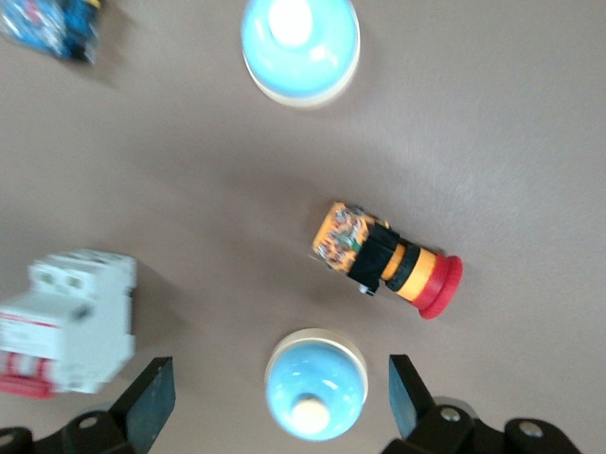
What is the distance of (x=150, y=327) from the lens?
25.0 cm

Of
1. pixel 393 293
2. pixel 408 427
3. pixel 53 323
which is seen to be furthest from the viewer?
pixel 393 293

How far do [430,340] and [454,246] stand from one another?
0.198 ft

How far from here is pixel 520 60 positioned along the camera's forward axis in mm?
192

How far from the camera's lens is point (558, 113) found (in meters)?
0.194

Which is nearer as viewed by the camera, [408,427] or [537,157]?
[408,427]

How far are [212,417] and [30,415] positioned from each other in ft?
0.481

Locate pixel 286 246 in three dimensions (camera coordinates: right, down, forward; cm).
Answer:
(-1.2, 1.1, 22.7)

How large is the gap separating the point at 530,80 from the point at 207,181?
7.47 inches

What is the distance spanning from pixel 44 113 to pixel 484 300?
298 mm

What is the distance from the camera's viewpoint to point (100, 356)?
0.721 feet

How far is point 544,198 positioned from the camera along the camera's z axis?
202mm

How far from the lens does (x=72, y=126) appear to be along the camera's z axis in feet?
0.762

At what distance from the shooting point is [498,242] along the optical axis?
0.210 meters

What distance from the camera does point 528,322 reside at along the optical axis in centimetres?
21.5

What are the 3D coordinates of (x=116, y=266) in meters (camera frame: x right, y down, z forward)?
(-0.116, 0.023, 0.224)

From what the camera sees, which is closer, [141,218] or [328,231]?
[328,231]

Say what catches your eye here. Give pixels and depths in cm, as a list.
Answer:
- light blue bell [314, 381]: 20.3 cm
